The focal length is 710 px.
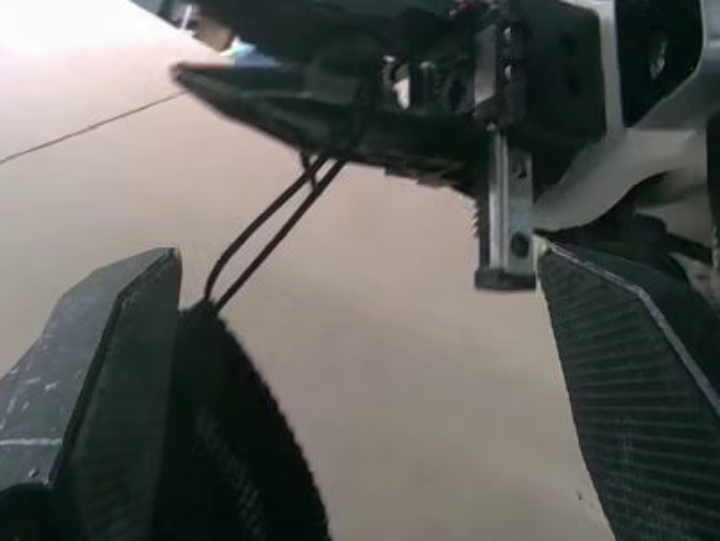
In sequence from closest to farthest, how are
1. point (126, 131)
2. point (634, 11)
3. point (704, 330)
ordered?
point (704, 330) < point (634, 11) < point (126, 131)

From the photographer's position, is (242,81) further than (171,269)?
Yes

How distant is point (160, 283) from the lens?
0.09 m

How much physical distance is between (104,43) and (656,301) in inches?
22.50

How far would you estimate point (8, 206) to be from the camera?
1.073 ft

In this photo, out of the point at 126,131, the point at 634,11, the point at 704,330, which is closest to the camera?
the point at 704,330

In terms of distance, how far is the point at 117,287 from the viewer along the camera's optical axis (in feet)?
0.27

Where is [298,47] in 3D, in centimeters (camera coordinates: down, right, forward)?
(-5.9, -1.6, 18.3)

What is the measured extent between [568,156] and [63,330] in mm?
137

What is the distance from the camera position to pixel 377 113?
7.16 inches

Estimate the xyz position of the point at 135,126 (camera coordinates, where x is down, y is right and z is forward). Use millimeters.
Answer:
(-98, -152, 463)

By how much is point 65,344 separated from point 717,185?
0.13 metres

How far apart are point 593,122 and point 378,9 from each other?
0.06 metres

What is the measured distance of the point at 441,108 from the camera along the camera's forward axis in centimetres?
18.5

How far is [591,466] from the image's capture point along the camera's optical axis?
0.302 feet

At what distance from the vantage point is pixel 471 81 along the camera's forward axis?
17.9cm

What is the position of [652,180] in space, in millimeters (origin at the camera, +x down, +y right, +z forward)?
(-24, 76, 190)

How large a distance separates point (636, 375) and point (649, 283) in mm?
11

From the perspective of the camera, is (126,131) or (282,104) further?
(126,131)

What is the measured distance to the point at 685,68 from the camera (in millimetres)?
141

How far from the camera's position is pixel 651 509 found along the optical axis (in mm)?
77

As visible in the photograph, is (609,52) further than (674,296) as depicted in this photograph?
Yes

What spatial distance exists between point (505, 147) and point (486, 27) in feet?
0.10
